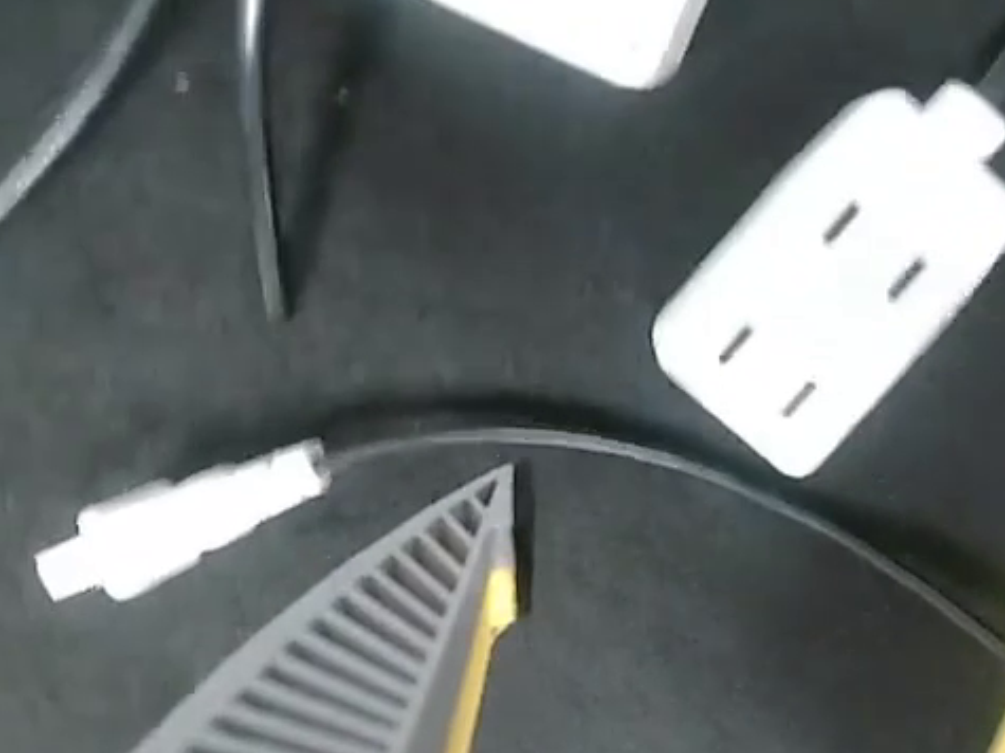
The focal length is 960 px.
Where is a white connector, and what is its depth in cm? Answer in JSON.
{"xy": [870, 240], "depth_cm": 13.8}
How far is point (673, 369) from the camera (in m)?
0.147
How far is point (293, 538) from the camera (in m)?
0.183
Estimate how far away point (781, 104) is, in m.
0.148
